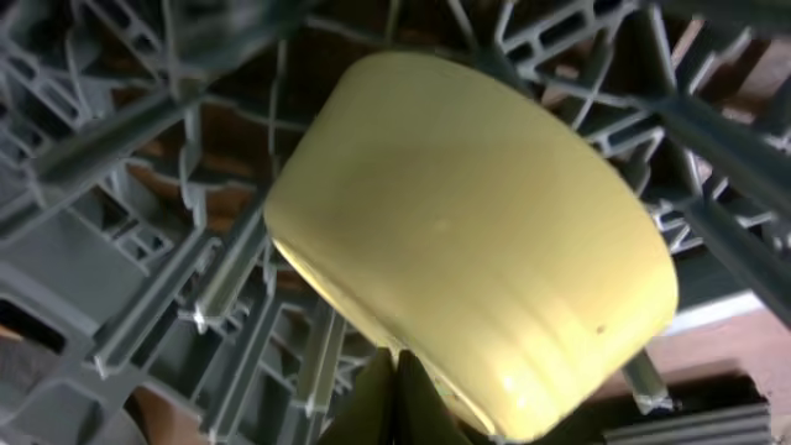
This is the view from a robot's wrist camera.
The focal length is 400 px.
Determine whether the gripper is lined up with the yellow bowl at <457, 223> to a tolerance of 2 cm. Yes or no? No
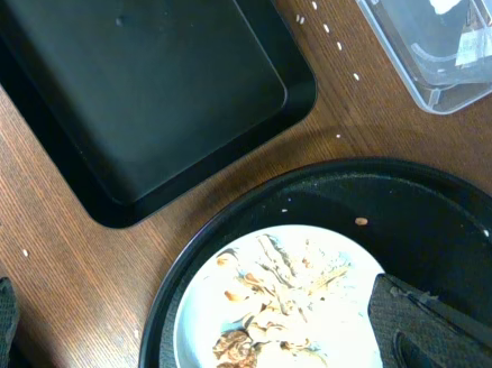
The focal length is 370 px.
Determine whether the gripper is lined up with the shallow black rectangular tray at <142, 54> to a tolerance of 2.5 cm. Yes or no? No
